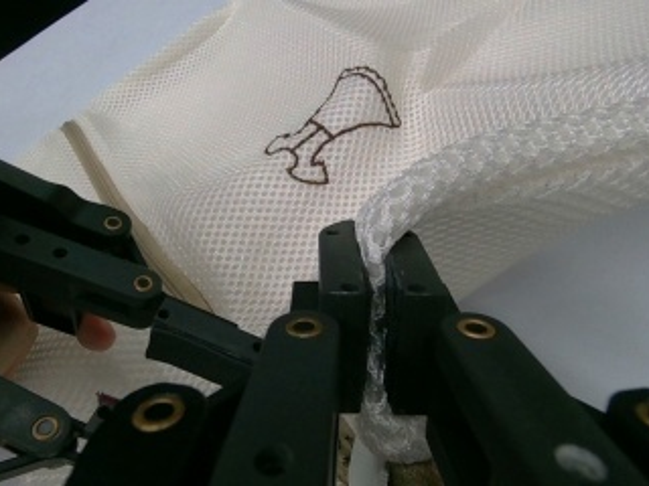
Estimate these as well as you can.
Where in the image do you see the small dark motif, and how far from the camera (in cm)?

(x=333, y=138), 23 centimetres

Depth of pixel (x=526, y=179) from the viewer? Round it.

12 centimetres

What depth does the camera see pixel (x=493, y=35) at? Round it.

25 centimetres

